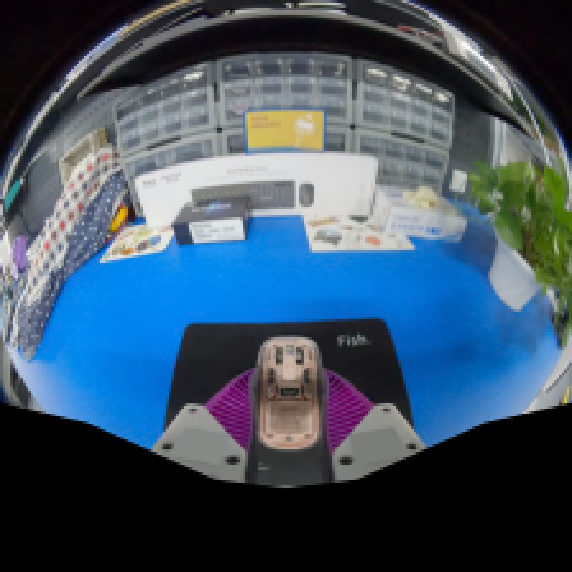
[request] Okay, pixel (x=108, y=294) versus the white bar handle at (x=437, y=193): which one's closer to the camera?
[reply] This photo doesn't show any white bar handle.
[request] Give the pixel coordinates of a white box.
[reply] (x=256, y=187)
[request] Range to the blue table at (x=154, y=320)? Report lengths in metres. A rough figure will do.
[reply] 0.28 metres
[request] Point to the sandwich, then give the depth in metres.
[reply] I can't see the sandwich here.
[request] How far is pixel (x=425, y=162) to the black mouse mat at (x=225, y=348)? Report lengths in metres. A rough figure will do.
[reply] 0.61 metres
